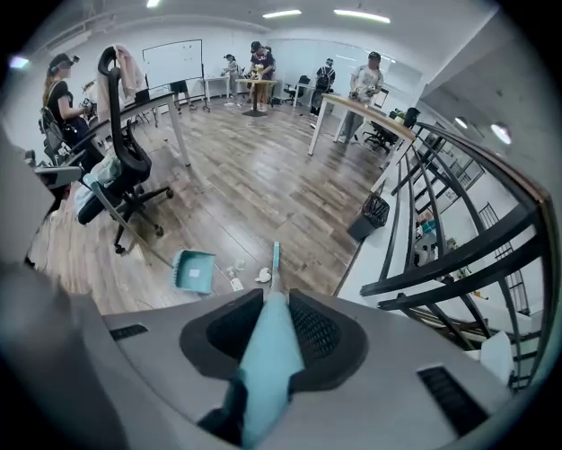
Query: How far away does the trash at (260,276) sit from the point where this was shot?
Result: approximately 775 mm
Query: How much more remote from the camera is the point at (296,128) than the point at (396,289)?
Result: approximately 1660 mm
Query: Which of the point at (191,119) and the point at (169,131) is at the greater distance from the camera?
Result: the point at (191,119)
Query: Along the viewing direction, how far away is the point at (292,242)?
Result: approximately 928 mm
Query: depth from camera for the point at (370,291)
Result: approximately 620 mm
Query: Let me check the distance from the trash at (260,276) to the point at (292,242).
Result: approximately 308 mm
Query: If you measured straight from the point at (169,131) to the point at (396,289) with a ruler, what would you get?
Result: approximately 3470 mm
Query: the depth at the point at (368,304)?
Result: approximately 669 mm
